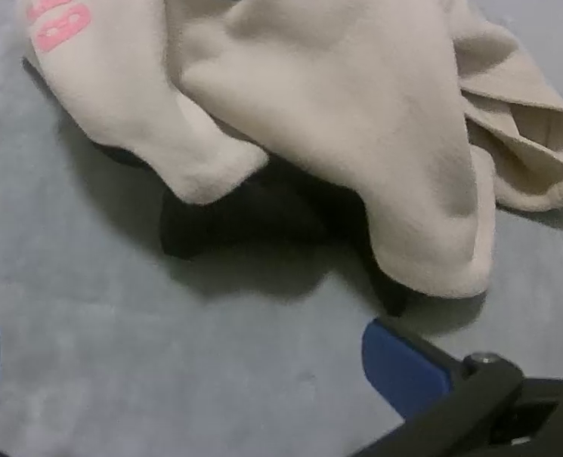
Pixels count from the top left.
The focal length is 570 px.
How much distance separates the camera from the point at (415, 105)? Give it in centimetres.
About 19.4 cm.

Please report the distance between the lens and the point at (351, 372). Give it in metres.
About 0.207 m.

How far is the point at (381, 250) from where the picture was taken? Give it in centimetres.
About 20.8 cm.

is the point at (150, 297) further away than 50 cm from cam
No.

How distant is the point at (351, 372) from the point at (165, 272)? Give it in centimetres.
About 8.2 cm.

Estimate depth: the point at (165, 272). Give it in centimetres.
About 22.1 cm.

